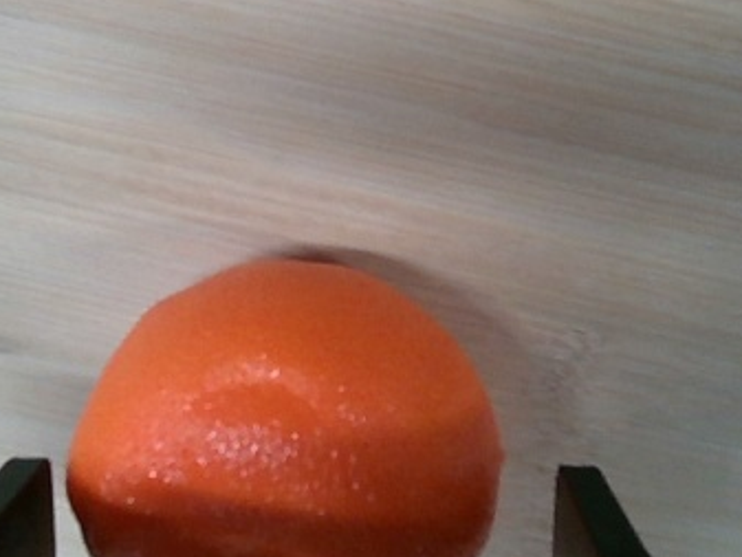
gripper tip distance to the orange: 4.3 cm
